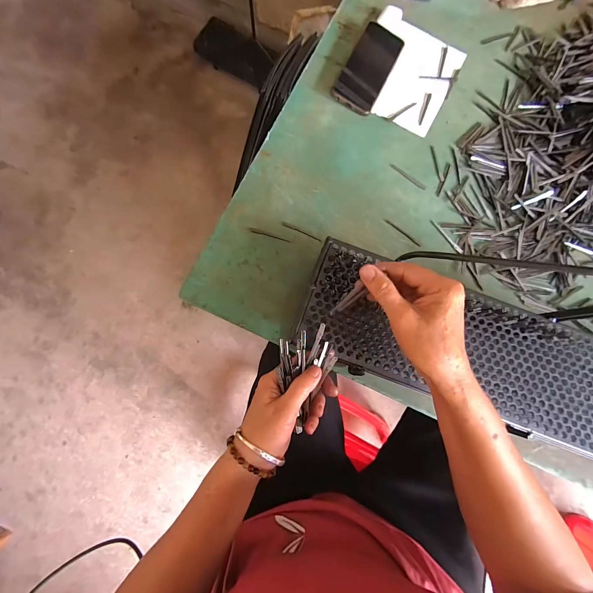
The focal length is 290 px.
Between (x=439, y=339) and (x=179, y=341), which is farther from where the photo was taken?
(x=179, y=341)

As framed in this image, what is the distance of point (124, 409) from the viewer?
0.945 metres

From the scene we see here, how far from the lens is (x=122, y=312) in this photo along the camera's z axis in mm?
1019

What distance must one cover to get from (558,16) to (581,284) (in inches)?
21.22

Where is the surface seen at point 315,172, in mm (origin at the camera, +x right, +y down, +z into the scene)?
(32, -202, 467)

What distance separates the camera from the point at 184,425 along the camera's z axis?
95.7cm

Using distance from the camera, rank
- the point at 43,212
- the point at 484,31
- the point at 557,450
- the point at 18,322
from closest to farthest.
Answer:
the point at 557,450 → the point at 484,31 → the point at 18,322 → the point at 43,212

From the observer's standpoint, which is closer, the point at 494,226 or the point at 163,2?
the point at 494,226

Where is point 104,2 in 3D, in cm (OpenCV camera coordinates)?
(-77.4, -118.3, 115.6)

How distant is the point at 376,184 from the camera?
0.467m

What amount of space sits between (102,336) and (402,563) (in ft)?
3.455

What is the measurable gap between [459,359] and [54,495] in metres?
1.265

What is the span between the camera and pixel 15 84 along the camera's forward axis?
1.141 m

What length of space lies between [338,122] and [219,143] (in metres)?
0.829

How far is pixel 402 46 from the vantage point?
20.20 inches

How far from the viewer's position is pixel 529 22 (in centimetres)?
55.5

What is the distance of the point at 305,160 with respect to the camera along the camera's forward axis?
470mm

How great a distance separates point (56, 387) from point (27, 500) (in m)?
0.345

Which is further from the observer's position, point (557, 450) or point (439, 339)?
point (557, 450)

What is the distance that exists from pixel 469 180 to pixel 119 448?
1.200 m

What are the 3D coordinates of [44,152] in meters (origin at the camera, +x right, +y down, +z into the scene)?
(-0.990, -0.566, 1.130)

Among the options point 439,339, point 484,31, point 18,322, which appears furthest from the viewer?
point 18,322

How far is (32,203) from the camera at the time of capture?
1087 millimetres
